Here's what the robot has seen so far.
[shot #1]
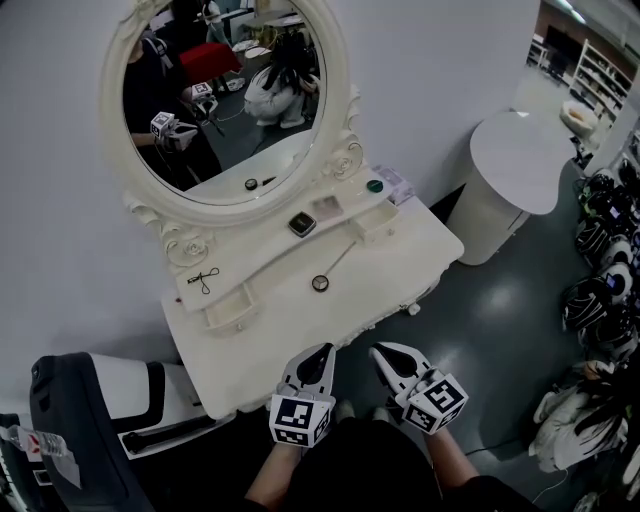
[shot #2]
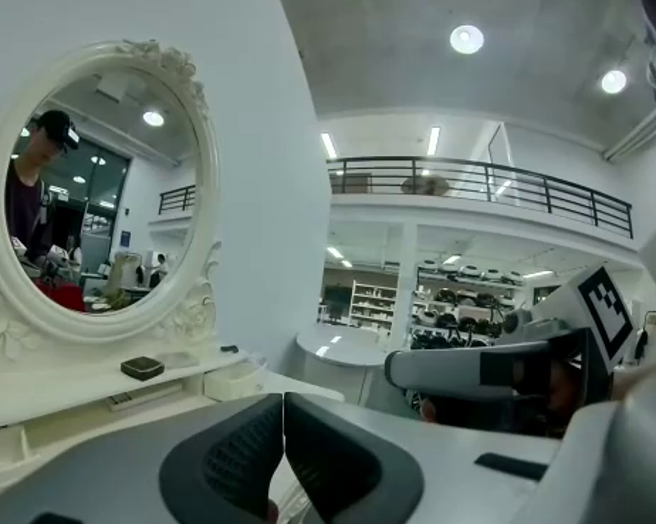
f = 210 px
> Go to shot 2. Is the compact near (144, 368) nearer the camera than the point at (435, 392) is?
Nope.
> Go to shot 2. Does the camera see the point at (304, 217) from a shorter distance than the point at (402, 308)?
Yep.
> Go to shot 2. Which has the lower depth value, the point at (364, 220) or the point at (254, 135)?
The point at (254, 135).
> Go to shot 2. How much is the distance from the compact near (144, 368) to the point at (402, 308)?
376 cm.
